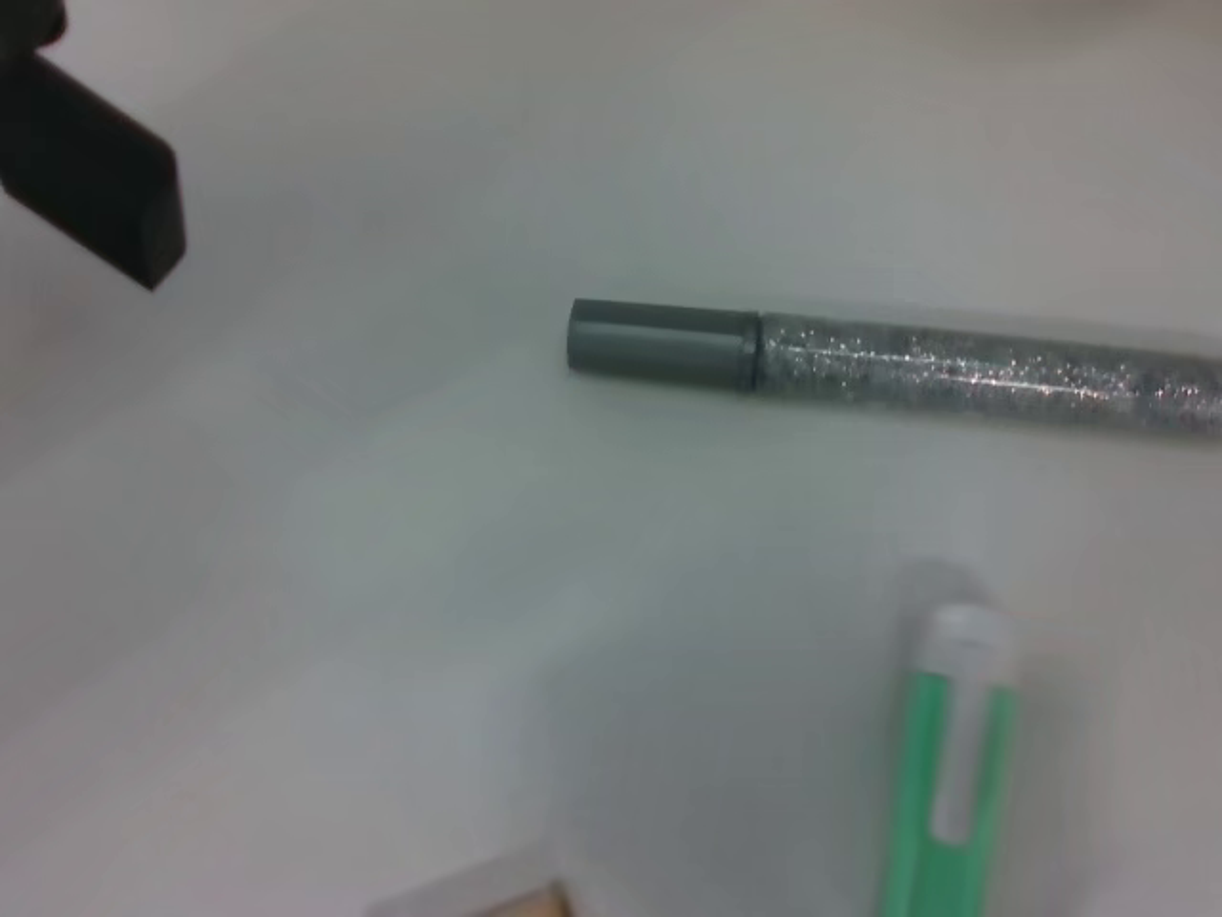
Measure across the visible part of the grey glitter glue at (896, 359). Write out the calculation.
Actual span ≈ 1.4 cm
Edge pixels: (892, 409), (899, 325)
Span in pixels = √((899 − 892)² + (409 − 325)²) = 84 px
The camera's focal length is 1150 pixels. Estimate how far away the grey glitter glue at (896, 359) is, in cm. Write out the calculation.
Depth = focal length × actual span ÷ span in pixels = 1150 × 1.4 ÷ 84 = 19.2 cm
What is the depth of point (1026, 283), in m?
0.206
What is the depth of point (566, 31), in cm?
21.9
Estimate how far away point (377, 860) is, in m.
0.191
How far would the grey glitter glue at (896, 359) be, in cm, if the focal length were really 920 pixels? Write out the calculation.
Depth = focal length × actual span ÷ span in pixels = 920 × 1.4 ÷ 84 = 15.3 cm
